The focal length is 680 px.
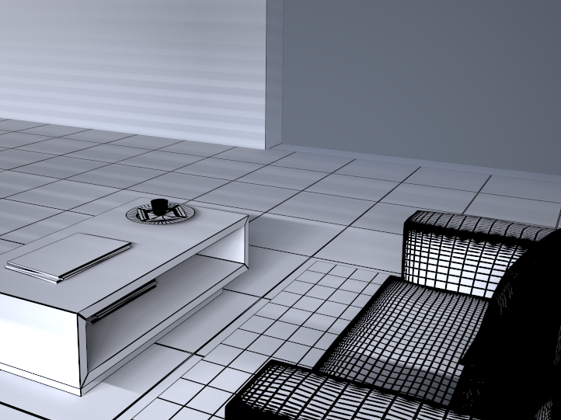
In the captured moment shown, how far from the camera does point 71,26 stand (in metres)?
7.22

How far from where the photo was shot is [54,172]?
5652 millimetres

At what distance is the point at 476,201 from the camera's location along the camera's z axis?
198 inches

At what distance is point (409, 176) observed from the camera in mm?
5675

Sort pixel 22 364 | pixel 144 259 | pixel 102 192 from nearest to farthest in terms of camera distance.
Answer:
pixel 22 364, pixel 144 259, pixel 102 192

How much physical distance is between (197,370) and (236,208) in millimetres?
2105

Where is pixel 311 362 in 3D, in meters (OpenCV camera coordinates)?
(0.12, 0.60, 2.85)

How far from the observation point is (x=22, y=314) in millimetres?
2496

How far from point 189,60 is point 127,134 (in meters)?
1.11

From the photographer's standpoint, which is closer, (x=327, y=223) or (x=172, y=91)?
(x=327, y=223)

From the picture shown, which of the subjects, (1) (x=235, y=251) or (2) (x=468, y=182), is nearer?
(1) (x=235, y=251)

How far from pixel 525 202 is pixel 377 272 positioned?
184 cm

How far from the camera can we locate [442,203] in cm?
497

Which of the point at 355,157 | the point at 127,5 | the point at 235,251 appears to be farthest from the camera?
the point at 127,5

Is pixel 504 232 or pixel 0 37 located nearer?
pixel 504 232

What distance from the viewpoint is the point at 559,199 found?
510 cm

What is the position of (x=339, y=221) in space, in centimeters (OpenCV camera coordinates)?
(39, 7, 454)

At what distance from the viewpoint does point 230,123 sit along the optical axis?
262 inches

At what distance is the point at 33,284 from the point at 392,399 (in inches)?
59.9

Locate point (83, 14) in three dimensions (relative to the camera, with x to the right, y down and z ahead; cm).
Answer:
(-210, -208, 711)

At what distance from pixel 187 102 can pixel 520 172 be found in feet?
10.6

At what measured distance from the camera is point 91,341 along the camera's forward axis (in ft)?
8.84

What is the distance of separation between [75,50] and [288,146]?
2603mm
